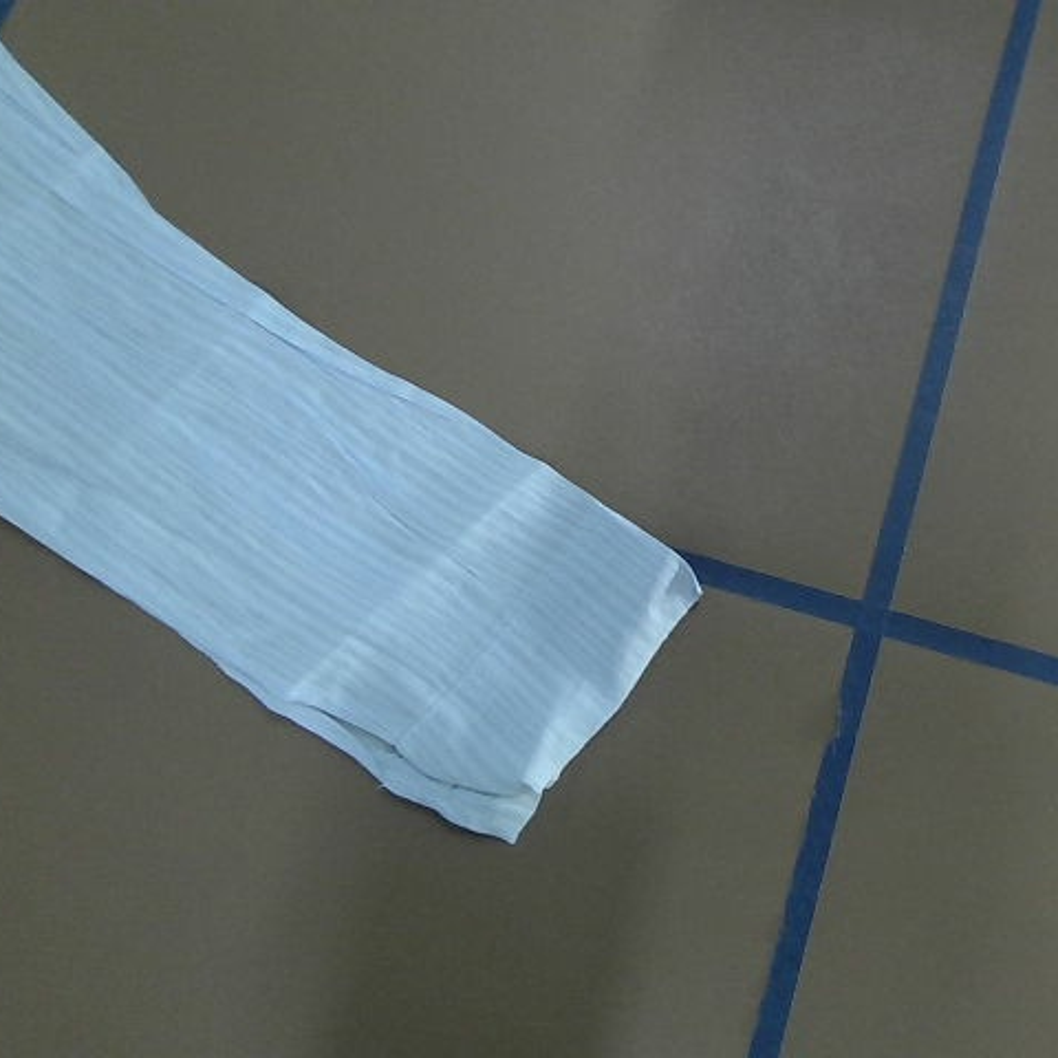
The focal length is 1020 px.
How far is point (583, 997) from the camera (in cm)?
33.3
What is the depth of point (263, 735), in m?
0.349
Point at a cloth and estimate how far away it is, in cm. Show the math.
Pixel: (386, 571)
Opposite edges: (117, 590), (316, 331)
Size in the image = sqrt((316 - 117)**2 + (590 - 331)**2) = 327 px
True size ~ 11.5 cm
Distance from the camera = focal length * true size / size in the image = 1020 * 11.5 / 327 = 35.9 cm
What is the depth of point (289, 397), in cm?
37.3
